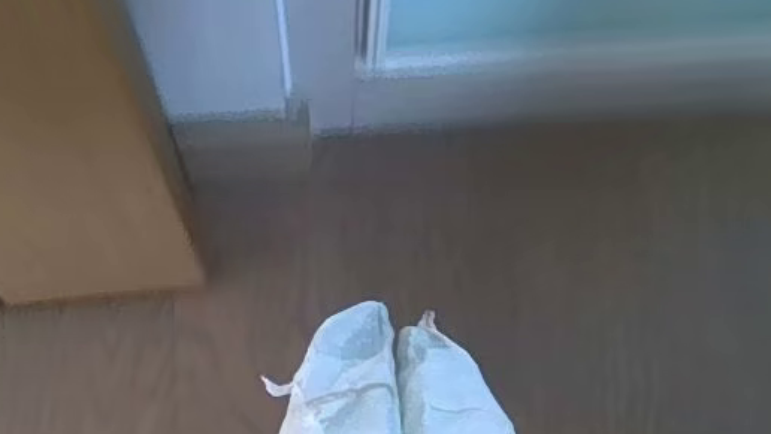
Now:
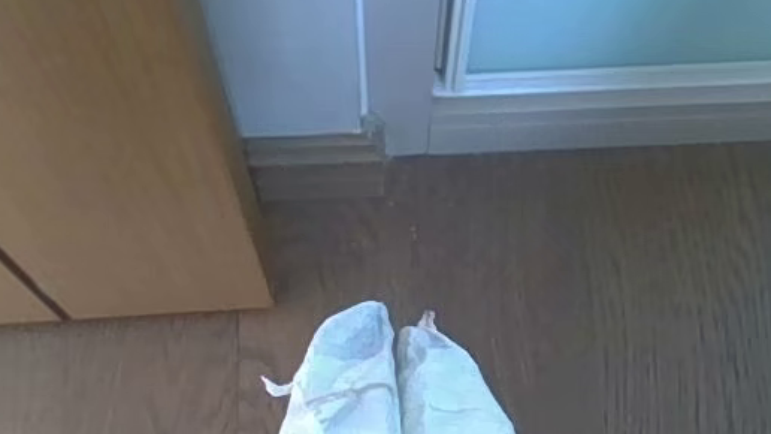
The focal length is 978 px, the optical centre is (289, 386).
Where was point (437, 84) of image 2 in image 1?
[358, 60]
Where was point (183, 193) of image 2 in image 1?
[112, 180]
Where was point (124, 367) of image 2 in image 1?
[62, 350]
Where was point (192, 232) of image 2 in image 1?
[123, 217]
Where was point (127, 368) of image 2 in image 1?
[65, 351]
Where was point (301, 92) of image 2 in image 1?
[225, 73]
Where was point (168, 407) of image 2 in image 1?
[107, 388]
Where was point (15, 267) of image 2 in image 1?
out of view
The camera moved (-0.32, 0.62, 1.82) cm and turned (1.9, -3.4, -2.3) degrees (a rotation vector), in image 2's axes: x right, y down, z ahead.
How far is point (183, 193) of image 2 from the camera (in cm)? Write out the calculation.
Same point in image 1: (112, 180)
Lens distortion: small
Corrected for the turn = (112, 180) rotated by (-1.9, 3.4, 2.3) degrees = (180, 210)
Shift in y = 210 - 193 = 17 px
Pixels from centre = 210 - 386 = -176 px
Depth = (focal length × move down - pixels from centre × move ahead) / shift = (978 × 0.62 - (-176) × 1.82) / 17 = (606.36 - (-320.32)) / 17 = 926.68 / 17 = 54.5 cm
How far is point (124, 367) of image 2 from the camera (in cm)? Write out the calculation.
Same point in image 1: (62, 350)
Lens distortion: small
Corrected for the turn = (62, 350) rotated by (-1.9, 3.4, 2.3) degrees = (124, 375)
Shift in y = 375 - 367 = 8 px, too small to triangulate
Depth ≈ 75.8 cm
